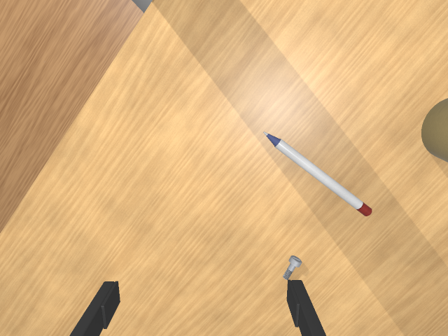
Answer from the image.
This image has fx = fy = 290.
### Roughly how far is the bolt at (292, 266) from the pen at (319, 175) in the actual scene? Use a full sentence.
Going straight from the bolt at (292, 266) to the pen at (319, 175) covers 9.0 centimeters.

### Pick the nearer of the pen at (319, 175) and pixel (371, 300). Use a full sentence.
Between the pen at (319, 175) and pixel (371, 300), the lens is nearest to the pen at (319, 175).

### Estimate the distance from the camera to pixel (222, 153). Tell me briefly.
Pixel (222, 153) has a depth from the camera of 25.5 centimeters.

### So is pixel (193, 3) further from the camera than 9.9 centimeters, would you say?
Yes

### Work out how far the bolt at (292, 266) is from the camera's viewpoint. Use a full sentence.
By my estimate, the bolt at (292, 266) is 27.0 centimeters from the camera.

